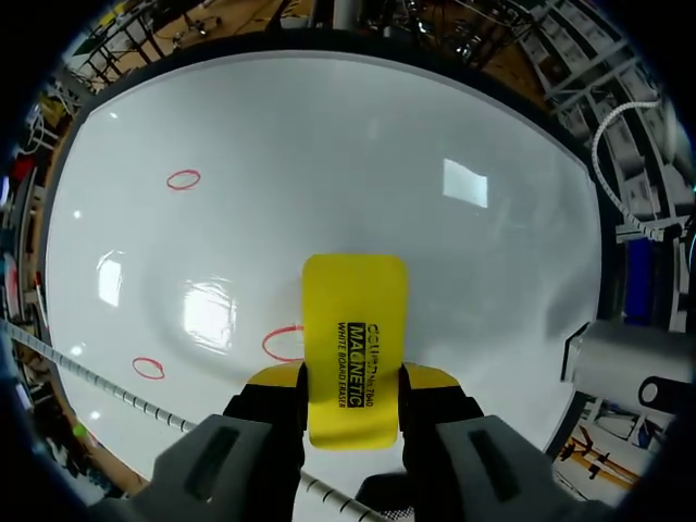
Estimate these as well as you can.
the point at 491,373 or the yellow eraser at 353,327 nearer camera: the yellow eraser at 353,327
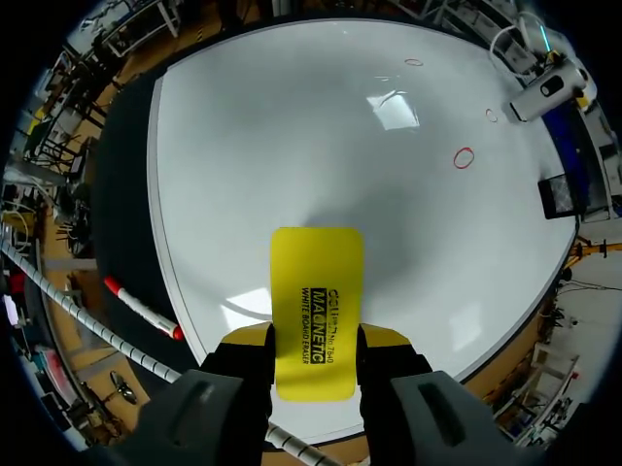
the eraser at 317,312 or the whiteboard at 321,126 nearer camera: the eraser
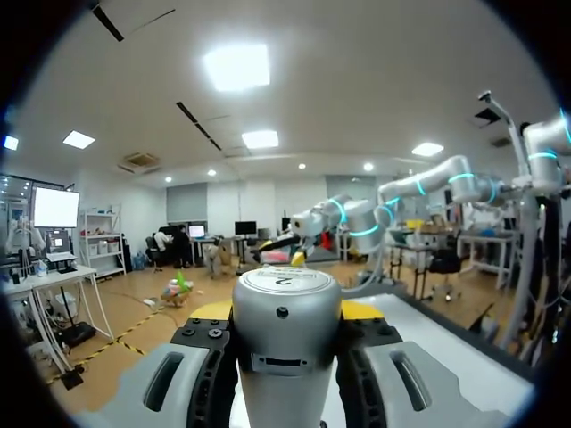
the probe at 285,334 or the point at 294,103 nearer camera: the probe at 285,334
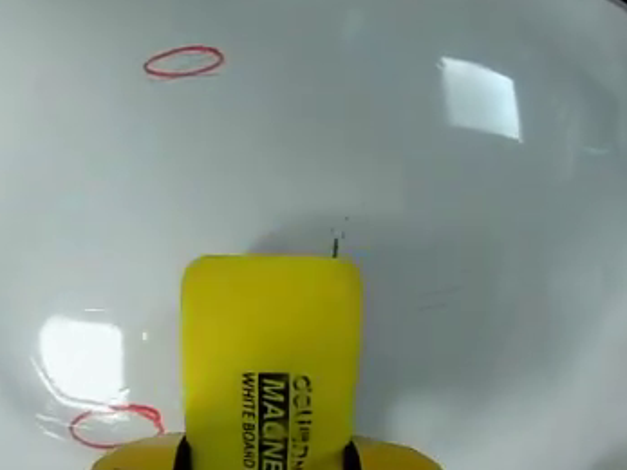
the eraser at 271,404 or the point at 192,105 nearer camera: the eraser at 271,404
